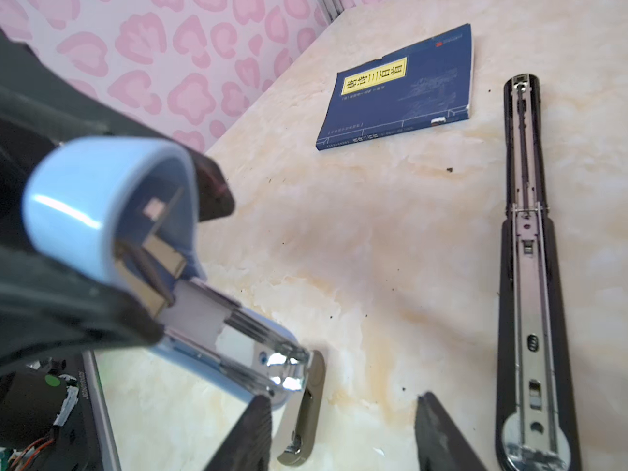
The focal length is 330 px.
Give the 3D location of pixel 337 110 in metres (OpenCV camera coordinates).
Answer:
(0.032, -0.155, 0.427)

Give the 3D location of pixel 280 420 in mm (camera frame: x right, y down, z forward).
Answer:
(-20, 109, 210)

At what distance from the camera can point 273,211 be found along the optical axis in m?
0.393

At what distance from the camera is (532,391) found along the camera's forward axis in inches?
5.81

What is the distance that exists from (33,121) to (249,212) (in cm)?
34.8

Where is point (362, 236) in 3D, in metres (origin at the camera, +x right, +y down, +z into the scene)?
(0.046, 0.001, 0.298)

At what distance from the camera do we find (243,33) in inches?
26.19

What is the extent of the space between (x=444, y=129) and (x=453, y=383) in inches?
9.09

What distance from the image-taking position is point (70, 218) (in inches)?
2.00

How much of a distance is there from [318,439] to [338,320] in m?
0.077

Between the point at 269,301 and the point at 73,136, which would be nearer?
the point at 73,136

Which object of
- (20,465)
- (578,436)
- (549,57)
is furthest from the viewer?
(20,465)

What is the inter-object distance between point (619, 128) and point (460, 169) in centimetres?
11.6

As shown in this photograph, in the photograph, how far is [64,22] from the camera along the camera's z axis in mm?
515

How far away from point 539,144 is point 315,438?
0.249 metres

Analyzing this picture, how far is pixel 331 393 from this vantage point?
0.231 metres

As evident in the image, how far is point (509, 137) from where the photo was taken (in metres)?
0.240

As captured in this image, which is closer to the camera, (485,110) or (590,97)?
(590,97)

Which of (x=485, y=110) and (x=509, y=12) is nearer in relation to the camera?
(x=485, y=110)

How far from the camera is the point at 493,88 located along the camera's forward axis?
318 millimetres

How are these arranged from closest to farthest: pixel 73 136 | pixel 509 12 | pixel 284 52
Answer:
pixel 73 136 → pixel 509 12 → pixel 284 52

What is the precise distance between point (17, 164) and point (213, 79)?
643 millimetres

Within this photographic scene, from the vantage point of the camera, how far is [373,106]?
389 millimetres
